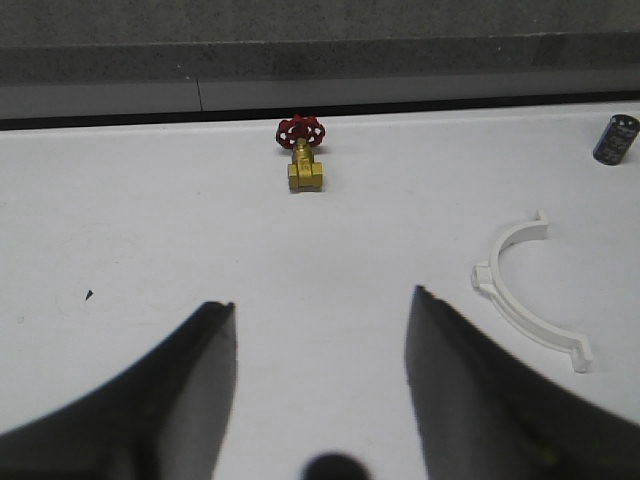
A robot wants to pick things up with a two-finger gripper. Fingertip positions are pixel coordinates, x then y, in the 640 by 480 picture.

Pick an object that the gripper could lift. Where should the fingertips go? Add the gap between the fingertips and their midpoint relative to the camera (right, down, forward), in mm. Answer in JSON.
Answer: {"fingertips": [[459, 277], [509, 281]], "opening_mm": 41, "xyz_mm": [139, 52, 417]}

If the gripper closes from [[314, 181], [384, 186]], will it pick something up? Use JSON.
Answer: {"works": false, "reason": "finger_hits_object"}

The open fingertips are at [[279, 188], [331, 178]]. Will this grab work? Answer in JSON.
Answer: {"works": true}

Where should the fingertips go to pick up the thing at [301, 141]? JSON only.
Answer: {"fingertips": [[276, 166], [331, 166]]}

